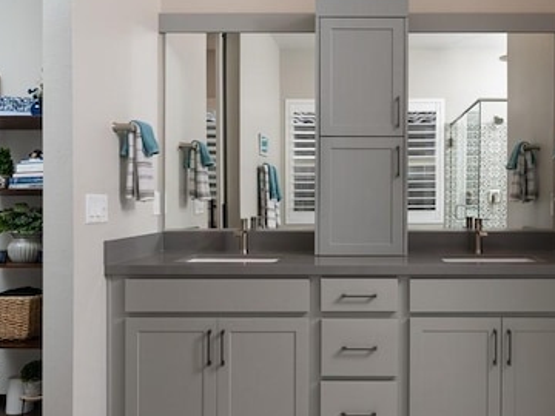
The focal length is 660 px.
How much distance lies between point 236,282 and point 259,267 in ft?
0.37

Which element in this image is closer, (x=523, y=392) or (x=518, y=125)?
(x=523, y=392)

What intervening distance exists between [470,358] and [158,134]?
1.87 m

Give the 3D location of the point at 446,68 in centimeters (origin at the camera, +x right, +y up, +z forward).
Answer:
(84, 70, 326)

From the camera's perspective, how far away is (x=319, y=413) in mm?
2704

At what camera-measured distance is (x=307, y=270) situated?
8.89ft

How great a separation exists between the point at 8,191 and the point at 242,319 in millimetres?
1133

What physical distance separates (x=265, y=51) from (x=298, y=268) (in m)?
1.25

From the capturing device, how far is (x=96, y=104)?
2670 mm

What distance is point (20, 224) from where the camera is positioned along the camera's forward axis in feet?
9.83

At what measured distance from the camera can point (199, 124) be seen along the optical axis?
3.46 meters

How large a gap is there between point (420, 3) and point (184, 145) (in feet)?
4.56

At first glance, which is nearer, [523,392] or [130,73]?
[523,392]

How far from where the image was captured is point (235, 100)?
344 cm

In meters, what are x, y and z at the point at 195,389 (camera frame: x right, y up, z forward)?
(-0.33, -0.74, 2.76)

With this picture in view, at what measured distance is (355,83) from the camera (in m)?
3.18

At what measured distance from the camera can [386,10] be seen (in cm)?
314

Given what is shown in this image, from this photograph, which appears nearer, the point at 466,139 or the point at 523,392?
the point at 523,392

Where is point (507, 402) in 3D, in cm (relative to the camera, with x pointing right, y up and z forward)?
(94, -80, 260)

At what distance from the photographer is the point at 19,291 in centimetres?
307

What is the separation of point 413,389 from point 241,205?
130cm
